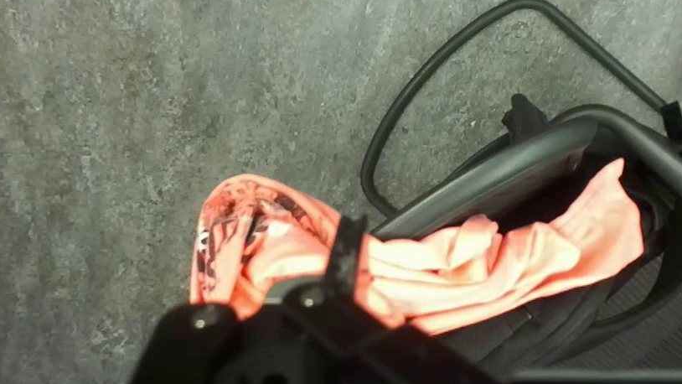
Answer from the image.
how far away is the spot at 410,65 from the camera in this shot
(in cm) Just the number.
136.7
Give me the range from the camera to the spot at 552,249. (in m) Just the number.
0.499
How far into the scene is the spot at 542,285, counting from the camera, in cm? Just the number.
51.3
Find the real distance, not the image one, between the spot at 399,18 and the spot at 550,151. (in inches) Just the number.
38.5
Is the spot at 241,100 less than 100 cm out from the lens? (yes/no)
No
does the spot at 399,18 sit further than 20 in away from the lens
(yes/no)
Yes
